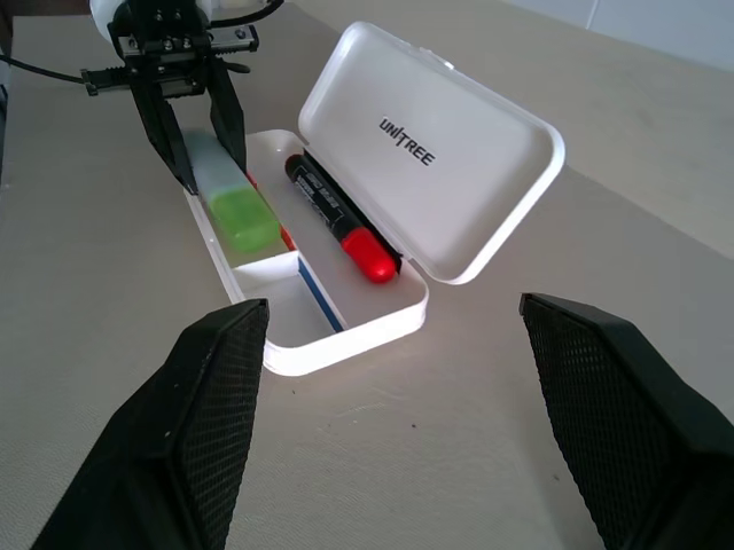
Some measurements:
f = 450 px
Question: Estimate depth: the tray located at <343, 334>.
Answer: Approximately 21.4 cm

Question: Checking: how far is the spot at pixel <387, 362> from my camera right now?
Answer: Approximately 22.4 cm

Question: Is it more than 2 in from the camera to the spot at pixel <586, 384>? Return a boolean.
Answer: True

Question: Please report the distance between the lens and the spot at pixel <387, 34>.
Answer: Approximately 30.0 cm

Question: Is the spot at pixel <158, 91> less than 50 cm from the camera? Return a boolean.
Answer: True

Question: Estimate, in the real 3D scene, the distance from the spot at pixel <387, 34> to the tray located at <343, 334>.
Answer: Approximately 20.8 cm

